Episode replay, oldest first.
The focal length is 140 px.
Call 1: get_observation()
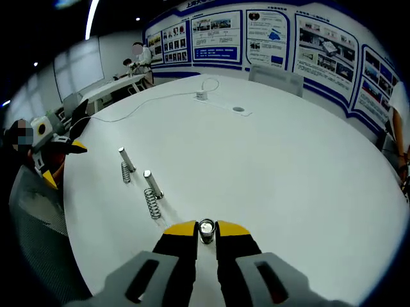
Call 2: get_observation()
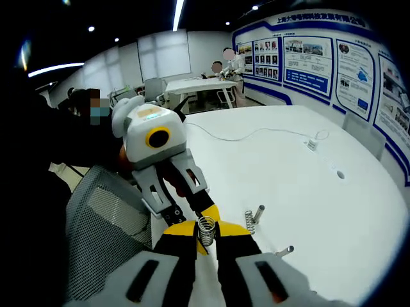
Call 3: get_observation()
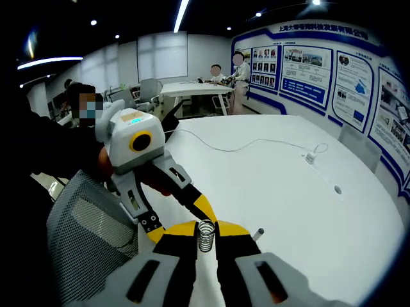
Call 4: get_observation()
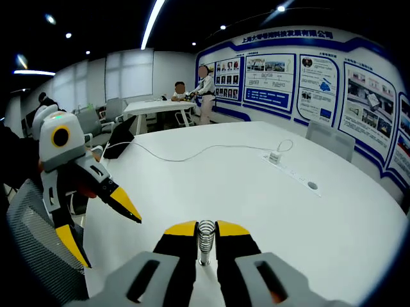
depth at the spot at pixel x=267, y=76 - 199 centimeters
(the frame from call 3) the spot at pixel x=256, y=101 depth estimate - 331 centimeters
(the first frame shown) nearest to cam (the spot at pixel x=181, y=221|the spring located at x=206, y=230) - the spring located at x=206, y=230
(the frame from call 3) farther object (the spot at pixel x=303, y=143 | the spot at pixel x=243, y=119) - the spot at pixel x=243, y=119
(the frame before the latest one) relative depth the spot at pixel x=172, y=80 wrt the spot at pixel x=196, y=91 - 194 centimeters
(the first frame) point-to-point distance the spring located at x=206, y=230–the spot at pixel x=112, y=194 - 20 centimeters
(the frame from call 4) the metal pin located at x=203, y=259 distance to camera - 14 centimeters
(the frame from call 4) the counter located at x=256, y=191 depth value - 31 centimeters
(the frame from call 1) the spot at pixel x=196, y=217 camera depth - 18 centimeters
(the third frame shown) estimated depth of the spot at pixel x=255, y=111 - 345 centimeters
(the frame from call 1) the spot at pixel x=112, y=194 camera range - 20 centimeters
